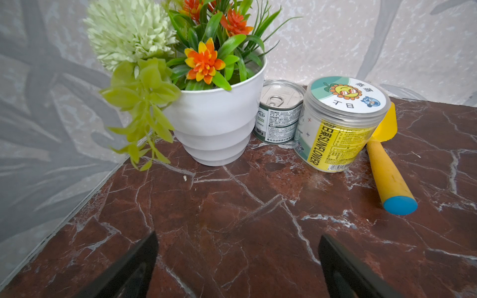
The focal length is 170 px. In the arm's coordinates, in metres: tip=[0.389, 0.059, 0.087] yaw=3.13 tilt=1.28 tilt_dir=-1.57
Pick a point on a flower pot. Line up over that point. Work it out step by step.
Flower pot: at (216, 129)
Spot straight below the gripper: (240, 276)
Offset right in the image ~ -0.021 m
Offset up in the image ~ 0.099 m
Image right, in the arm's axes = (cos(yaw), sin(yaw)) = (cos(3.13), sin(3.13)) = (-1.000, 0.012)
Image up, in the arm's axes = (-sin(yaw), cos(yaw)) = (-0.012, -1.000)
Move = offset right * image right + offset up * image up = -0.021 * (-1.000, 0.012) + 0.099 * (-0.012, -1.000) = (0.020, -0.099) m
New position = tip + move = (0.389, 0.059) + (0.020, -0.099) = (0.409, -0.040) m
Length of the move = sqrt(0.020**2 + (-0.099)**2) = 0.101 m
Lined up already (within 0.02 m)? 0.101 >= 0.02, so no
